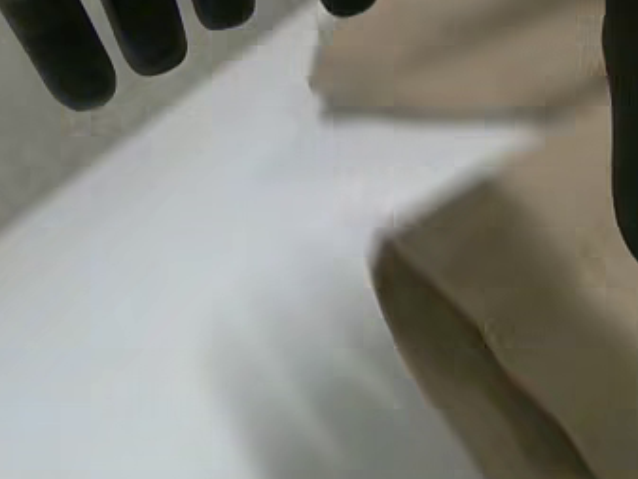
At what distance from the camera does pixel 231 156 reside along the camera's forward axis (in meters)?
0.463

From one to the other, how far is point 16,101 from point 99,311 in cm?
29.7

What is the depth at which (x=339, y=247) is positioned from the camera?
309 millimetres

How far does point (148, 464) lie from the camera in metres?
0.265

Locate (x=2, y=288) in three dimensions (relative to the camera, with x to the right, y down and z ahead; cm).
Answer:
(-21.6, 3.3, 51.3)

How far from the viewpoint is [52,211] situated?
59.7 centimetres

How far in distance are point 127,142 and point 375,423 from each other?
0.464 meters

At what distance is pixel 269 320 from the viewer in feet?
0.965

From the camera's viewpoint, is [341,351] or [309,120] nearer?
[341,351]

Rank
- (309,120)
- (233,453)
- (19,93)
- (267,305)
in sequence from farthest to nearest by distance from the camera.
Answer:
(19,93), (309,120), (267,305), (233,453)

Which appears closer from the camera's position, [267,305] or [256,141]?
[267,305]

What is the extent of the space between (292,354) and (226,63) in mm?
436

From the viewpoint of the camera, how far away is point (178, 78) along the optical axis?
0.644 m

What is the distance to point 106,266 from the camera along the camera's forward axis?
0.435 m

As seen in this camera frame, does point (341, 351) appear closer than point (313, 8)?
Yes

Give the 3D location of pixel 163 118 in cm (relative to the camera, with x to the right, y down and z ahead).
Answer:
(-13.1, -10.3, 62.7)

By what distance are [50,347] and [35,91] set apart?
298 mm

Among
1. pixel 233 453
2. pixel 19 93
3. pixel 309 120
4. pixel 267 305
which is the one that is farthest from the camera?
pixel 19 93

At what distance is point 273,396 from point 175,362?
67mm

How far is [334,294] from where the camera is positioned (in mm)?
285

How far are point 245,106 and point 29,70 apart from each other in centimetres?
20.4

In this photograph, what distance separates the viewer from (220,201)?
41.5 cm

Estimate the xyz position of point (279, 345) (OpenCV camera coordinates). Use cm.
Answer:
(-1.5, 3.9, 27.7)
